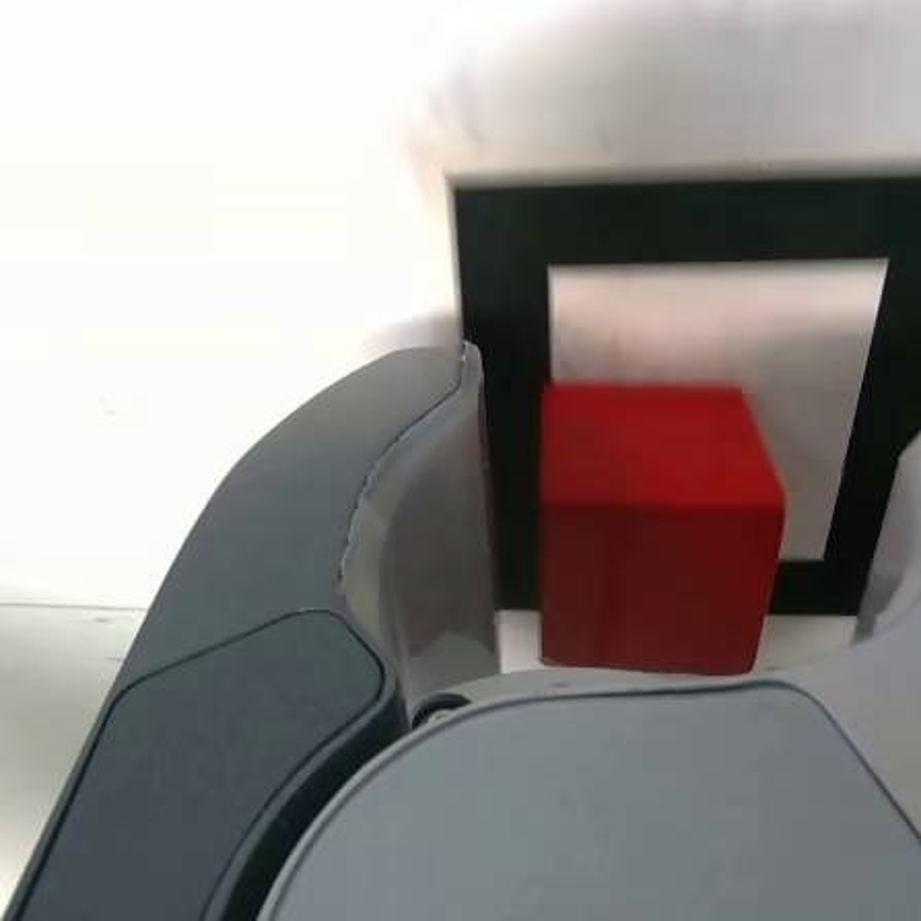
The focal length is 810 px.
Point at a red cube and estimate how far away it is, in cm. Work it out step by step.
Pixel: (664, 499)
Endpoints: (539, 526), (780, 530)
Apparent span = √((780 − 539)² + (530 − 526)²) = 241 px
Physical span ≈ 4.0 cm
Depth = focal length × physical span / apparent span = 810 × 4.0 / 241 = 13.4 cm
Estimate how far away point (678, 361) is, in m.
0.159
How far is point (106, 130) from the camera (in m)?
0.146
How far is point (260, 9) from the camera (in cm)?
13.3
